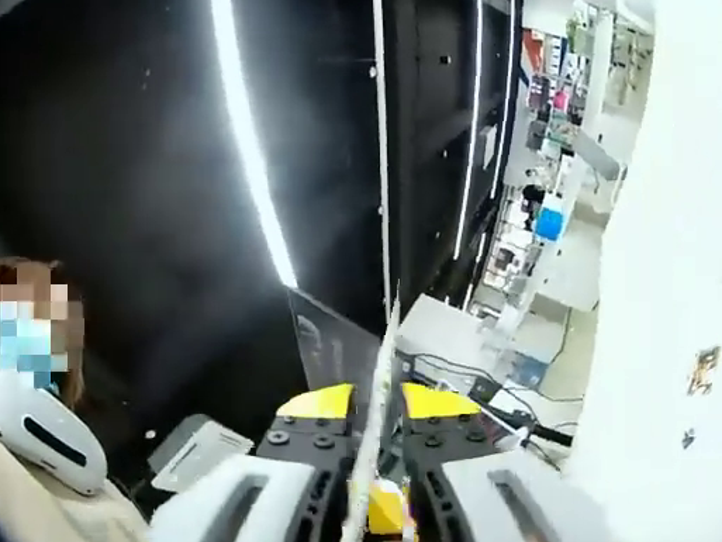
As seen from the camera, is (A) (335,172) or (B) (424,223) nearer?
(A) (335,172)

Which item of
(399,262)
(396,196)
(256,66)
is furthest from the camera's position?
(399,262)

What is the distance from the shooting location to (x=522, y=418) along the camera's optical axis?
61.6 cm

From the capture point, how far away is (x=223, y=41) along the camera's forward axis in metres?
1.095

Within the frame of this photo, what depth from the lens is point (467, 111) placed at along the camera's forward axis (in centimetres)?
376.1

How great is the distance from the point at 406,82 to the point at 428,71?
0.489 meters

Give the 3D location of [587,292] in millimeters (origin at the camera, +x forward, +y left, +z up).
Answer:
(2271, -2195, -238)

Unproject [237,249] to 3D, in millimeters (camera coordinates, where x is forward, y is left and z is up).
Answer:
(2058, 917, 148)

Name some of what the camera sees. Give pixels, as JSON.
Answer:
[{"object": "similar thin strip", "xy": [377, 404]}]

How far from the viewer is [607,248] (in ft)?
2.594

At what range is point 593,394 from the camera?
1.619ft

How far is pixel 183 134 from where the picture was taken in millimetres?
1420

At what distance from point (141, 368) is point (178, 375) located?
0.344 metres

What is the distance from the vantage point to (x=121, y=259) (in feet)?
4.503

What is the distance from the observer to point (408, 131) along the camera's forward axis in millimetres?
2908

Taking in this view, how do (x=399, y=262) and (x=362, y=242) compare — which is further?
(x=399, y=262)

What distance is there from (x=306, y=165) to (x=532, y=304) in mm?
3090

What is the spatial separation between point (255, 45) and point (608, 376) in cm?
235.1
